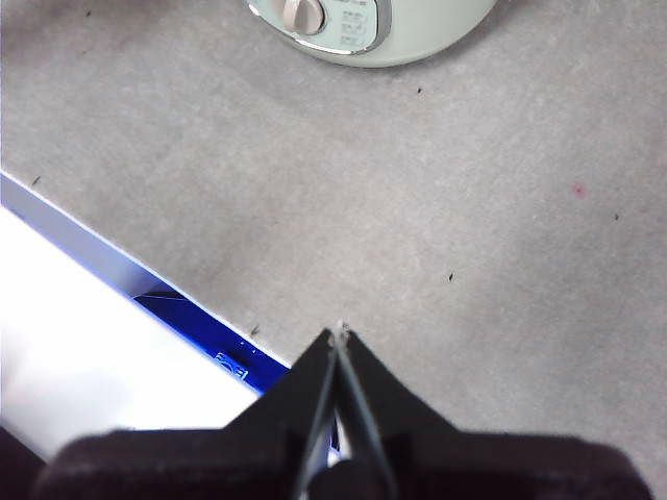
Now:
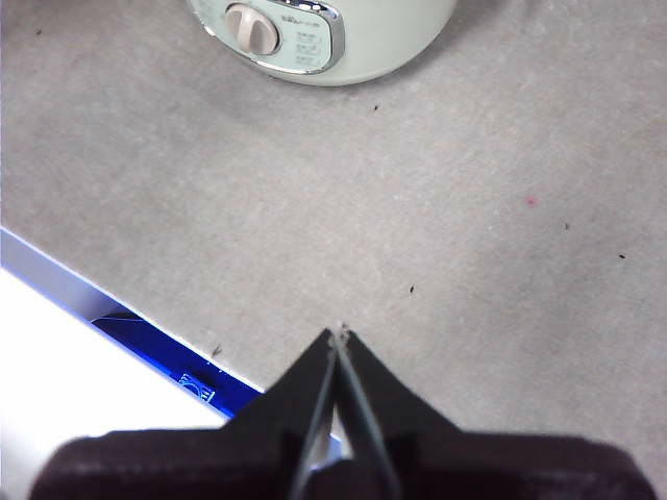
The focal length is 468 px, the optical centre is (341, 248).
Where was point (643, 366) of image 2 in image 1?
out of view
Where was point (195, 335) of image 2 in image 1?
[234, 315]
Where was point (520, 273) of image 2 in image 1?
[565, 264]
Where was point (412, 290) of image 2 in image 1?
[451, 277]
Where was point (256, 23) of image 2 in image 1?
[302, 2]
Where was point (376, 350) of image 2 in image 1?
[413, 337]
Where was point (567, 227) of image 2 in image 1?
[617, 218]
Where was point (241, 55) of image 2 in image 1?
[284, 35]
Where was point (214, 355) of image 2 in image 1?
[252, 335]
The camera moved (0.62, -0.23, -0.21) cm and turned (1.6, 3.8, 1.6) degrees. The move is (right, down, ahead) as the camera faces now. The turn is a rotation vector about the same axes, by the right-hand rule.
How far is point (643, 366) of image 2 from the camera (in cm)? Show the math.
Match in image 1: out of view, so can't triangulate
Estimated depth ≈ 39.1 cm
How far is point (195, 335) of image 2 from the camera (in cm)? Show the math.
Match in image 1: (234, 315)
Lens distortion: small
Corrected for the turn = (234, 315) rotated by (-1.6, -3.8, -1.6) degrees = (202, 333)
Parallax in x = 202 − 195 = 7 px, too small to triangulate
Estimated depth ≈ 36.8 cm
